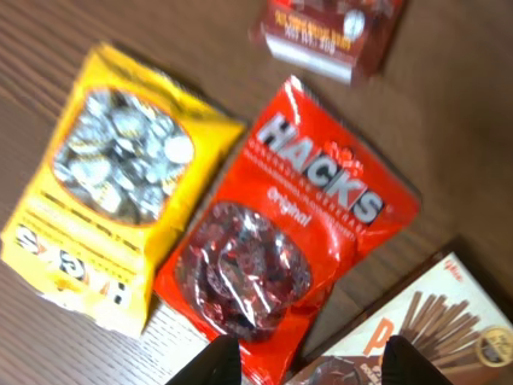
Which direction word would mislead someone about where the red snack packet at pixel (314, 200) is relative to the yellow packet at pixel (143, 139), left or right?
left
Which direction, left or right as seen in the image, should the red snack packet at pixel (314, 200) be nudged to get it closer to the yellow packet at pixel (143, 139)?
left
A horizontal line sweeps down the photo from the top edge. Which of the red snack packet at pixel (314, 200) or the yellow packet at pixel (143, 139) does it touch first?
the yellow packet
